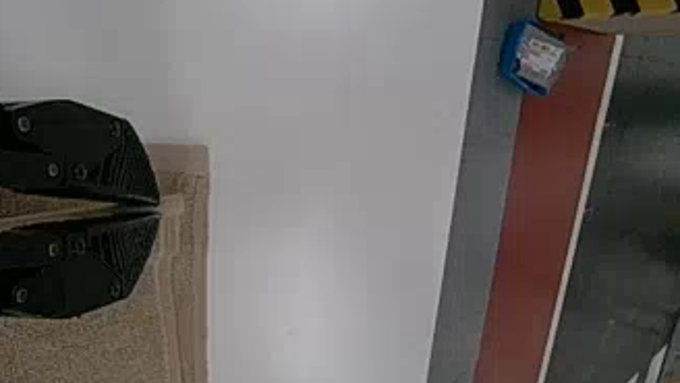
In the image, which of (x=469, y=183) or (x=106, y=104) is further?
(x=469, y=183)

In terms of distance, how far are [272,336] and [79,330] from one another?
0.133 meters

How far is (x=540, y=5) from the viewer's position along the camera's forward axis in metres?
1.948

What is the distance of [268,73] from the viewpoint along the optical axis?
0.271 meters

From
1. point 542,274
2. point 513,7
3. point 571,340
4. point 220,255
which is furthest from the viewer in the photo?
point 571,340

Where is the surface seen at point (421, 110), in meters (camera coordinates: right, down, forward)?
(0.065, -0.065, 0.370)

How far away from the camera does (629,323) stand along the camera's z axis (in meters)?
4.165

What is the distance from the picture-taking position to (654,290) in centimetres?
445.2

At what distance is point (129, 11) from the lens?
0.213 metres

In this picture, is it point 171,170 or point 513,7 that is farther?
point 513,7

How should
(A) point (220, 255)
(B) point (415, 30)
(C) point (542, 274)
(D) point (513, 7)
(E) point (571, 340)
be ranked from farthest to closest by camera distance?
1. (E) point (571, 340)
2. (C) point (542, 274)
3. (D) point (513, 7)
4. (B) point (415, 30)
5. (A) point (220, 255)

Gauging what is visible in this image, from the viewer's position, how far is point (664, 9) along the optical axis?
1.655 meters

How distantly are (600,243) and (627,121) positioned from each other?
2.694 feet

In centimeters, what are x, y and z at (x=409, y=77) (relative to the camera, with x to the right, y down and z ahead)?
(5.2, -8.7, 35.1)

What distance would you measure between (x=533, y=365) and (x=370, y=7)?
3111 mm

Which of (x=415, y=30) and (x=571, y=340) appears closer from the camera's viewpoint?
(x=415, y=30)

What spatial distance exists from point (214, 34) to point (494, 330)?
2.456 m

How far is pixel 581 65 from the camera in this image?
2333 mm

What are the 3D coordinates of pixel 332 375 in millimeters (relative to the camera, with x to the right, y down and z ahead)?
(-6, 157, 375)

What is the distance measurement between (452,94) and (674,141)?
4.172 metres

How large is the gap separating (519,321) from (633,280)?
1993mm

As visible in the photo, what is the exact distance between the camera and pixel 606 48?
8.183 feet

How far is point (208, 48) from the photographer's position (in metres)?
0.243
